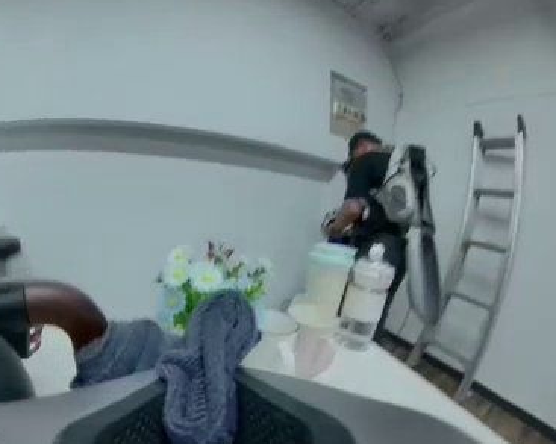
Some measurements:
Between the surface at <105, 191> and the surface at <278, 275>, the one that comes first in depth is the surface at <105, 191>.
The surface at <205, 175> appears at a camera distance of 4.8 feet.
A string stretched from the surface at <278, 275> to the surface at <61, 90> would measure 6.5 feet.
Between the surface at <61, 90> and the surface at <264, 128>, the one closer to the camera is the surface at <61, 90>.
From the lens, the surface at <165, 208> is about 4.3 feet away.
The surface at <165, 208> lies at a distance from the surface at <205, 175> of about 1.1 feet.
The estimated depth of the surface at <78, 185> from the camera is 3.3 feet.
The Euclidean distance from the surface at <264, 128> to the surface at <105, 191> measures 3.7 feet.
